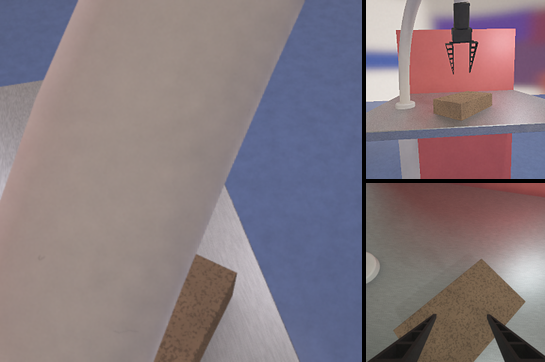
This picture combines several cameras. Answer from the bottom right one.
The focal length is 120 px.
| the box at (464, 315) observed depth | 10 inches. |
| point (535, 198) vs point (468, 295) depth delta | 8 inches. |
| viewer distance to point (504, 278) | 13 inches. |
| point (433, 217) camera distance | 16 inches. |
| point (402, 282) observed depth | 13 inches. |
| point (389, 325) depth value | 11 inches. |
